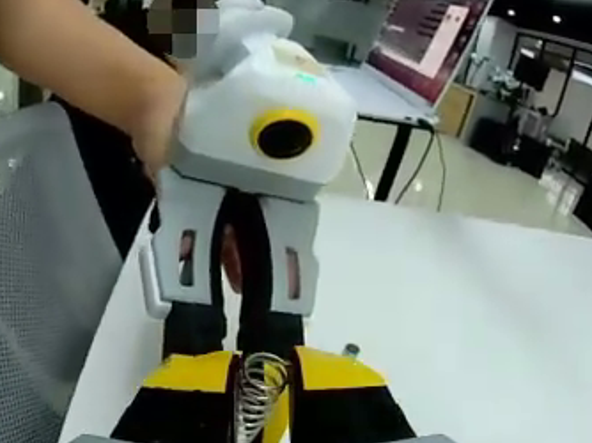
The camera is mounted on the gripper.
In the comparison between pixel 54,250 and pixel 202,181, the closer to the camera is pixel 202,181.
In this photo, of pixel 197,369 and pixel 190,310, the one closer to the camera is pixel 197,369.
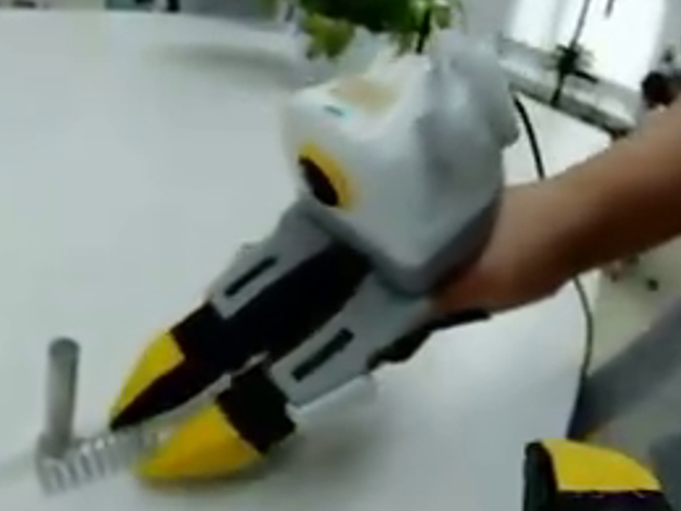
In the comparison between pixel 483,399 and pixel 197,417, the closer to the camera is pixel 197,417.
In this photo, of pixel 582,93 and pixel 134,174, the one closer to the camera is pixel 134,174.
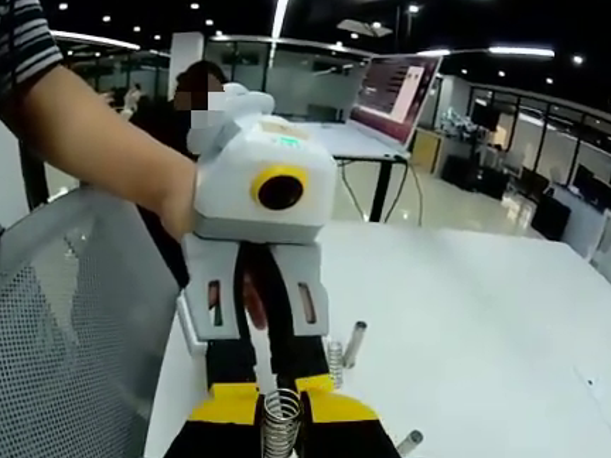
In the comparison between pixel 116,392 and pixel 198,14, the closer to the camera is pixel 116,392.
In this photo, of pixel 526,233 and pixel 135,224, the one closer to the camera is pixel 135,224.
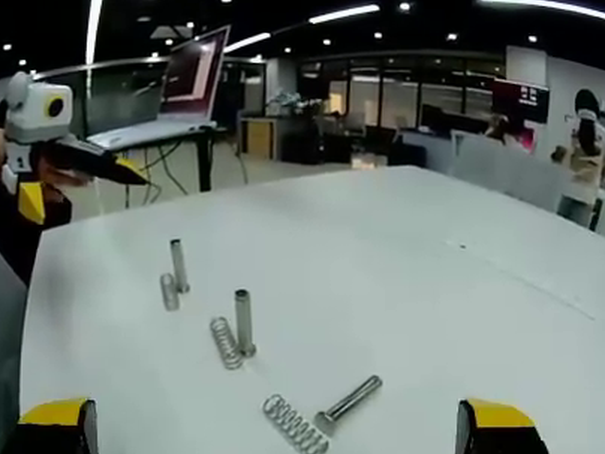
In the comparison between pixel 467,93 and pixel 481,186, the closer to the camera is pixel 481,186.
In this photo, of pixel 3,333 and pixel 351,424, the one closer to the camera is pixel 351,424.
